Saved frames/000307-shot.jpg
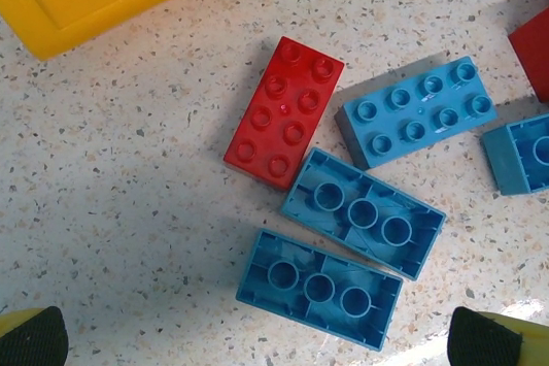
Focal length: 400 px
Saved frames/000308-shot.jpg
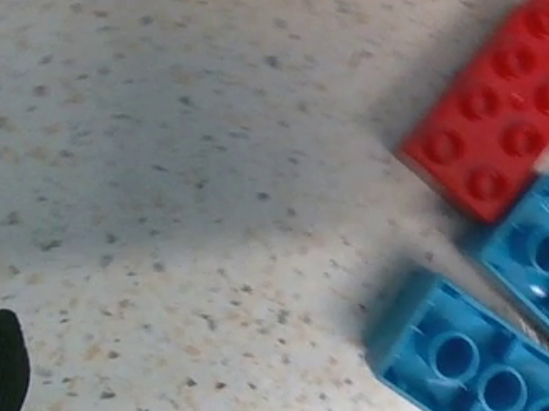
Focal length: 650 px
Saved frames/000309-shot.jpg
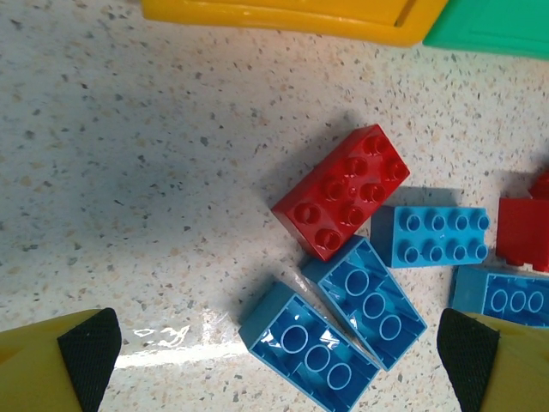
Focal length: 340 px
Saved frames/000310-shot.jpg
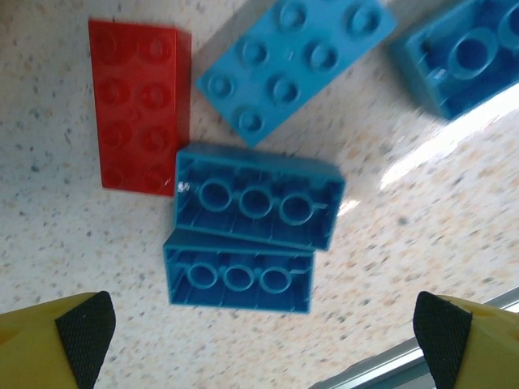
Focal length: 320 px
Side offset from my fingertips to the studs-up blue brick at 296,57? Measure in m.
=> Right by 0.010 m.
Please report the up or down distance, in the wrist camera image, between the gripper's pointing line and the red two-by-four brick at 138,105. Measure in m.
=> Up by 0.049 m.
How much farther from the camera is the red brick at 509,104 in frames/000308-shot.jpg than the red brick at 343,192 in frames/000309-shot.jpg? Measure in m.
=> 0.031 m.
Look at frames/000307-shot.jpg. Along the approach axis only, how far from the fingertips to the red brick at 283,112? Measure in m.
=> 0.106 m.
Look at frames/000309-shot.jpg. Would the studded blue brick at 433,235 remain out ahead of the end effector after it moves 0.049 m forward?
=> Yes.
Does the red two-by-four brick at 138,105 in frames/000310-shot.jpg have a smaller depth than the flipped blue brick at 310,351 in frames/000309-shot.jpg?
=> Yes.
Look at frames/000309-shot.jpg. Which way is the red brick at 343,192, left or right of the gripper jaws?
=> Right.
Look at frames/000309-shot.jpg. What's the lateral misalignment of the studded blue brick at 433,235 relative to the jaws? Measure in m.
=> Right by 0.080 m.
